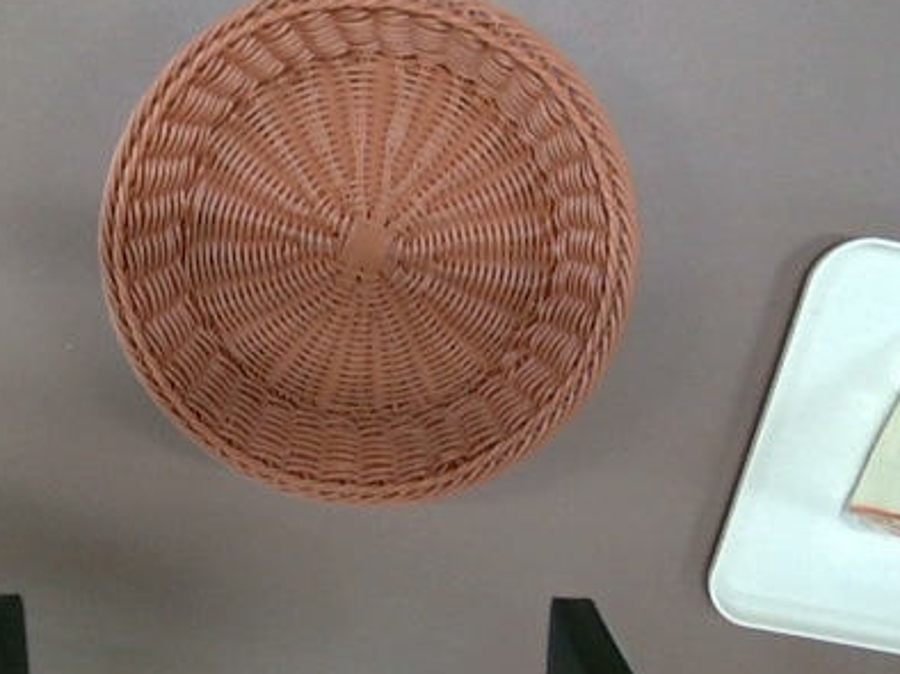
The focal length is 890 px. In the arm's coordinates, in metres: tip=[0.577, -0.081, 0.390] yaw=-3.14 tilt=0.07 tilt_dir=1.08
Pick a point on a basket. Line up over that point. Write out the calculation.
Basket: at (371, 236)
Where the gripper would land: (357, 272)
Gap right in the picture ≈ 0.008 m
Gap up in the picture ≈ 0.021 m
Picture right, in the arm's axes = (cos(yaw), sin(yaw)) = (cos(-3.14), sin(-3.14)) = (-1.000, -0.002)
Picture up, in the arm's axes = (-sin(yaw), cos(yaw)) = (0.002, -1.000)
Move = gap right · picture right + gap up · picture up = 0.008 · (-1.000, -0.002) + 0.021 · (0.002, -1.000) = (-0.008, -0.021) m
Goal = tip + move = (0.577, -0.081) + (-0.008, -0.021) = (0.569, -0.102) m
Length of the move = √((-0.008)² + (-0.021)²) = 0.022 m
Already lined up (within 0.02 m)? 0.022 ≥ 0.02, so no
